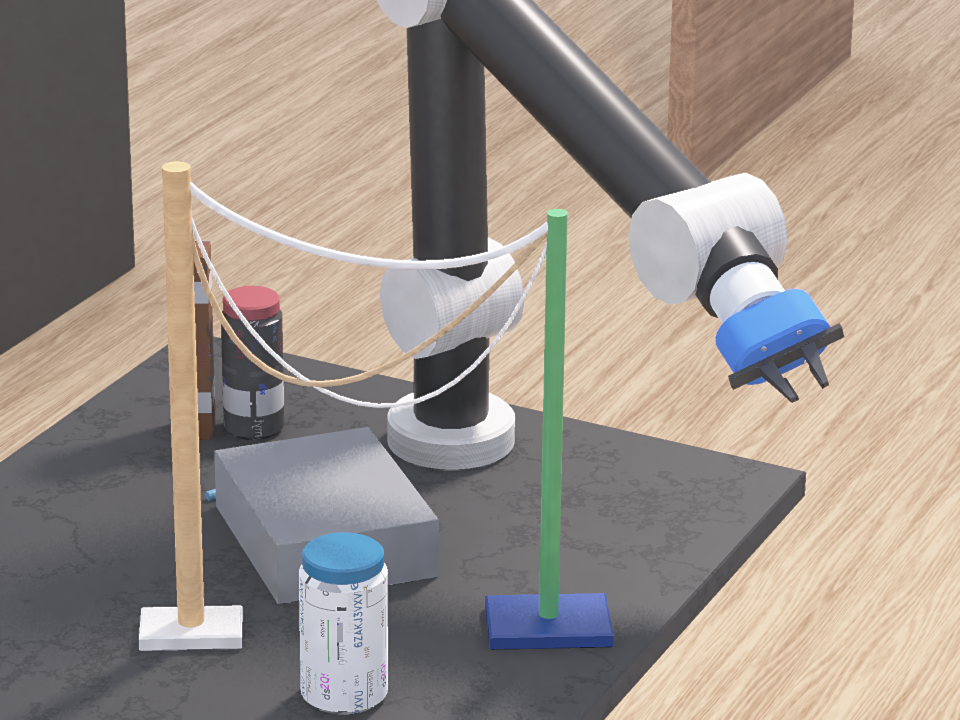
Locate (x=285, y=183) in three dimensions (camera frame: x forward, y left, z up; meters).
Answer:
(6.183, 0.377, 0.342)

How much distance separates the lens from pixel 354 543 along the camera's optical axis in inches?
107.08

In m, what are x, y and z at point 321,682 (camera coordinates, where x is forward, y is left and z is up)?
(2.725, 0.135, -0.276)

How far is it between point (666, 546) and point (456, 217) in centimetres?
37.5

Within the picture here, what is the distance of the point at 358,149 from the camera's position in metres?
6.35

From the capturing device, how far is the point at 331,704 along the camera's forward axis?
2.73m

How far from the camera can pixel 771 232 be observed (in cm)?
285.8

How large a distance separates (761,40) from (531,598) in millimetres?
3593

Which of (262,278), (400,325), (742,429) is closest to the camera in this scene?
(400,325)

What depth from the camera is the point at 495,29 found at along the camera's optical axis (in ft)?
9.65

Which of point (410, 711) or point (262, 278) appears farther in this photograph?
point (262, 278)

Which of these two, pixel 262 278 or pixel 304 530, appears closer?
pixel 304 530

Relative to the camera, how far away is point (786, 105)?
655.9cm

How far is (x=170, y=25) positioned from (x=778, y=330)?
14.507ft

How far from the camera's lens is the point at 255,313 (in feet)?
10.34

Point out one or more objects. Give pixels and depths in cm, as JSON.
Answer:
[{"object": "jar", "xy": [343, 623], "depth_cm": 269.5}]

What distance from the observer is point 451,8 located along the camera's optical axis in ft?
9.73

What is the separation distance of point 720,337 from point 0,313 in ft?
9.32
